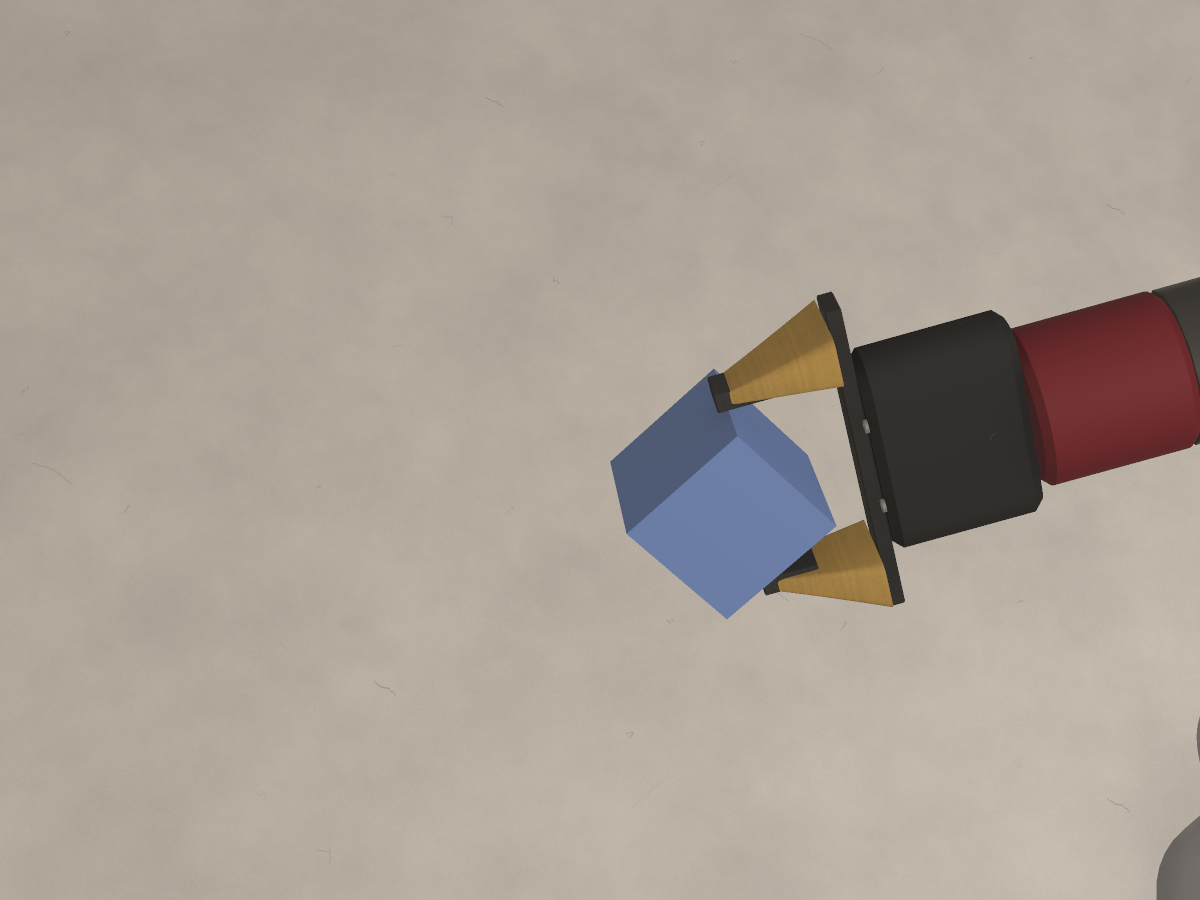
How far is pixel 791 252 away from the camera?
978 millimetres

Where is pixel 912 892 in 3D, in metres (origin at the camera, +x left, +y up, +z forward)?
(-0.127, -0.179, 0.832)

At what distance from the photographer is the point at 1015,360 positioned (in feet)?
2.364

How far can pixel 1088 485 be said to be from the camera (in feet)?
3.069

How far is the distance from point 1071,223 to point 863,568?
32.6 cm

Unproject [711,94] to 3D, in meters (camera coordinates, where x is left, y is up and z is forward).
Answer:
(-0.055, 0.176, 1.019)

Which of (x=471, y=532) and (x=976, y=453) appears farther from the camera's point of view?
(x=471, y=532)

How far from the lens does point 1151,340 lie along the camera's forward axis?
2.353ft

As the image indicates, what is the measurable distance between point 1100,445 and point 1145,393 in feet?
0.078

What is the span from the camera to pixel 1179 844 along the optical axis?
2.740ft

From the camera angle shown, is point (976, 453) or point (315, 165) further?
point (315, 165)

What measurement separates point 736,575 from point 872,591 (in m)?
0.056

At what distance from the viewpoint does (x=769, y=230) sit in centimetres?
98.3

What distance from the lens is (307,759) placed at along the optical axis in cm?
82.8

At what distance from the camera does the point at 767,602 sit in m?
0.887

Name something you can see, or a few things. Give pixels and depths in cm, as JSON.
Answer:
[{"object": "block", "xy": [720, 498], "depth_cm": 71.9}]

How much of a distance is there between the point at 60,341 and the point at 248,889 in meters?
0.264

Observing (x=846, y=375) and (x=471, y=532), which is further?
(x=471, y=532)
